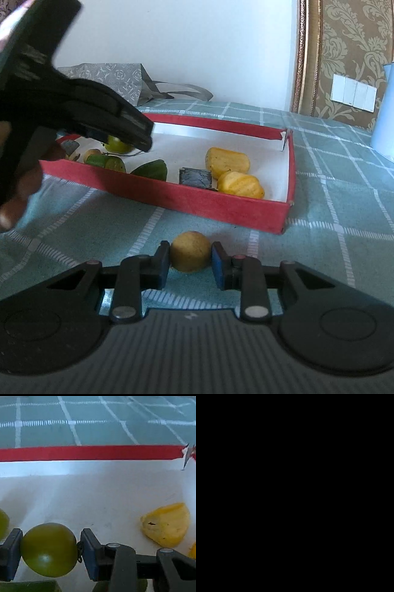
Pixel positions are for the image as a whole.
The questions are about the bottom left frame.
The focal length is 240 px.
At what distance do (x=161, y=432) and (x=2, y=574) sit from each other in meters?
0.381

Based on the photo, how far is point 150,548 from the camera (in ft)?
0.707

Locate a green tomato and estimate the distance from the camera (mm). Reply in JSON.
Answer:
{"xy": [49, 549], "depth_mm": 126}

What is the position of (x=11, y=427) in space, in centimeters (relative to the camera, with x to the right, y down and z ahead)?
(-14.0, -10.9, 36.6)

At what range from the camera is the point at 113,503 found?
10.02 inches

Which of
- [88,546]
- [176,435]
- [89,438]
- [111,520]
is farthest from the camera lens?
[176,435]

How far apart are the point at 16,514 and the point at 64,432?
0.623 ft

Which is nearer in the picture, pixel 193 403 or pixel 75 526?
pixel 75 526

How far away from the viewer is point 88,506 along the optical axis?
0.246 meters

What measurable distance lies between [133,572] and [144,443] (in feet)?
1.039

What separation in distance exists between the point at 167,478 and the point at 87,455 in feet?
0.346

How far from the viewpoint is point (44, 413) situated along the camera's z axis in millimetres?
422

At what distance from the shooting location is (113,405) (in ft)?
1.626

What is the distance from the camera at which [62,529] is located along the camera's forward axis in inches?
5.35

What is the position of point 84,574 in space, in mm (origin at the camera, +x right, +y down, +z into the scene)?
(-9, 65, 188)

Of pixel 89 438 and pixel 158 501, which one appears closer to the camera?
pixel 158 501

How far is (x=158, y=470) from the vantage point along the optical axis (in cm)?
30.6

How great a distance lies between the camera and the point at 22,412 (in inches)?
16.56
